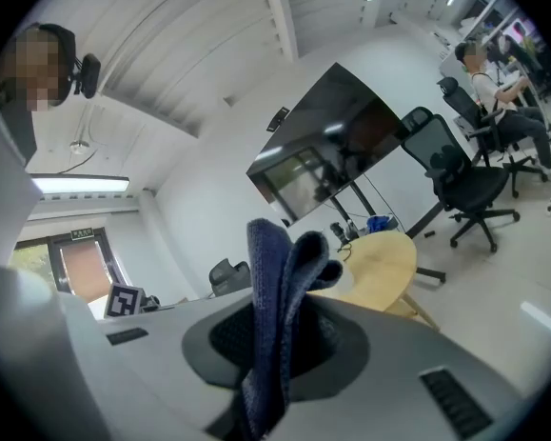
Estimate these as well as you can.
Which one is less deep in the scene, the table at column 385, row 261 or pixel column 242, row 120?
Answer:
table at column 385, row 261
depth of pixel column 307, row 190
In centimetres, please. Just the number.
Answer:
113.1
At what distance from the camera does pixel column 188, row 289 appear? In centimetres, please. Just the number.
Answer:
186.2
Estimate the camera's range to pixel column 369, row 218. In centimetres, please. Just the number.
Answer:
91.2
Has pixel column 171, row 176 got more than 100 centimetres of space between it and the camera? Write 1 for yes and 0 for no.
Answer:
1
